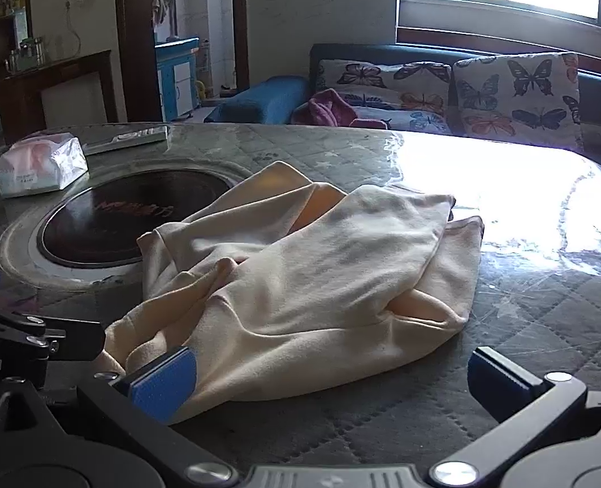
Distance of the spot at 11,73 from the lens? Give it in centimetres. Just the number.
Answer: 203.7
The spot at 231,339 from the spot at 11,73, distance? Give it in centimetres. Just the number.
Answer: 280.2
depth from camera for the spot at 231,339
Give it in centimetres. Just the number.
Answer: 22.3
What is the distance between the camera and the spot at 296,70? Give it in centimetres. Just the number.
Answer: 208.6
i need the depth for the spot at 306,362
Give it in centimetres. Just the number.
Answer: 22.4
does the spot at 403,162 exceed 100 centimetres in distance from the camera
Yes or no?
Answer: no
